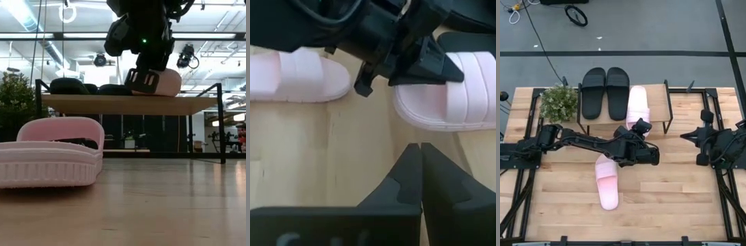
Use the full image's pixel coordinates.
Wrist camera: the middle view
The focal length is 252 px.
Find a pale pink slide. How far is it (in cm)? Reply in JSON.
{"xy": [484, 95], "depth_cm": 28.4}
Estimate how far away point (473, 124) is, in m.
0.299
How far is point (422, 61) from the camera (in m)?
0.249
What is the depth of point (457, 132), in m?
0.307
